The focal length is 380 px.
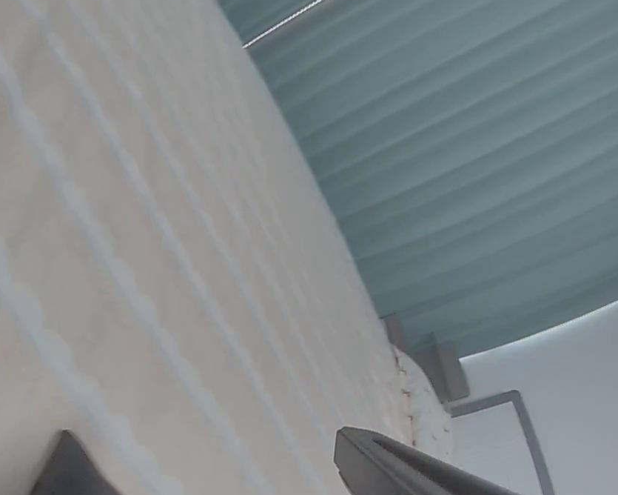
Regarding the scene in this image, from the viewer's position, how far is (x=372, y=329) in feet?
3.959

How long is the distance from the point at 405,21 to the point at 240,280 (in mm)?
1307

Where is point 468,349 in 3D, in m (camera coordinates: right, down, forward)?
(0.807, 0.482, 1.934)

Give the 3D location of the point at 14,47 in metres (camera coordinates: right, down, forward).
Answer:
(-0.179, -0.137, 0.181)

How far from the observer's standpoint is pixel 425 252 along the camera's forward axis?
5.624 ft

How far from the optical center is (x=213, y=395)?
278 mm

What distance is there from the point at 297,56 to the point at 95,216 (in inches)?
52.97

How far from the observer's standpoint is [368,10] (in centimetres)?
129.6

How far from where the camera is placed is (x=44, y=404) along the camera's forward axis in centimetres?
13.8

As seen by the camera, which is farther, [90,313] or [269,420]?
[269,420]

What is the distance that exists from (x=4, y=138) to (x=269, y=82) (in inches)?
54.07

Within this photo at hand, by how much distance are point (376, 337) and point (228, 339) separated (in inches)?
38.09

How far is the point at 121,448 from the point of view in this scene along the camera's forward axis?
0.568ft

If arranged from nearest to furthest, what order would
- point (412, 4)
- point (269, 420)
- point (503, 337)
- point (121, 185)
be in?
point (121, 185) → point (269, 420) → point (412, 4) → point (503, 337)

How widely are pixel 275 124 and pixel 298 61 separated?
0.570m

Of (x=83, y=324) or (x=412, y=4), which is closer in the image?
(x=83, y=324)

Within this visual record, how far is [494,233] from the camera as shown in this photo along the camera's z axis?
1663 mm

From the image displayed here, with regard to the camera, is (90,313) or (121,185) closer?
(90,313)

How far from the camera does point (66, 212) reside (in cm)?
19.0

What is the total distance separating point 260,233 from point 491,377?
1.653 metres

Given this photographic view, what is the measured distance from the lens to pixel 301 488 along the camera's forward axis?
377mm

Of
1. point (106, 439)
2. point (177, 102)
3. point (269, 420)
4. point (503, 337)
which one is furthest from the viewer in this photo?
point (503, 337)

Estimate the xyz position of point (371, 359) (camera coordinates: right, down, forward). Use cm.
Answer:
(17.1, 28.5, 101.9)
